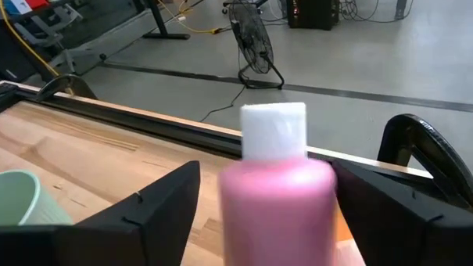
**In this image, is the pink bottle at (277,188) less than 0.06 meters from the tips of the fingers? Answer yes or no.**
yes

